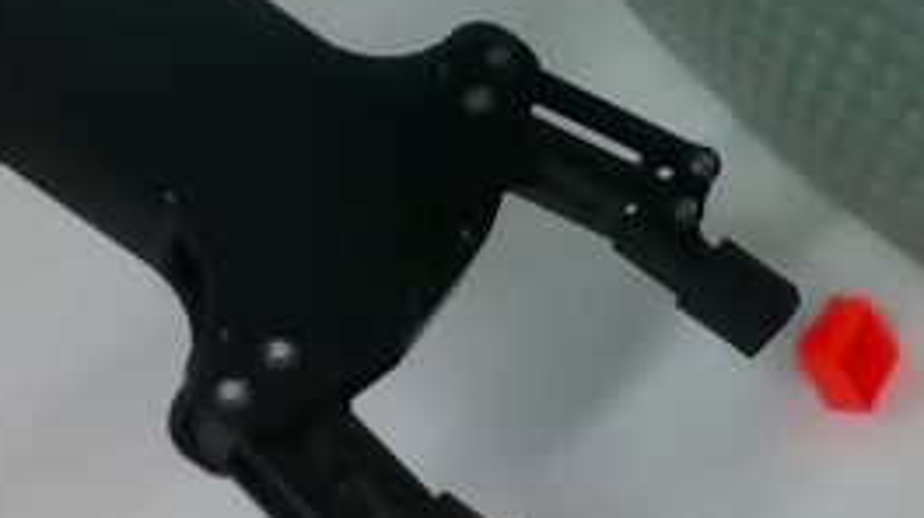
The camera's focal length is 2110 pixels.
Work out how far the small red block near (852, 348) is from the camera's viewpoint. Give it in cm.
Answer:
38.6 cm.
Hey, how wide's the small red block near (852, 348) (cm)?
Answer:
1.9 cm.
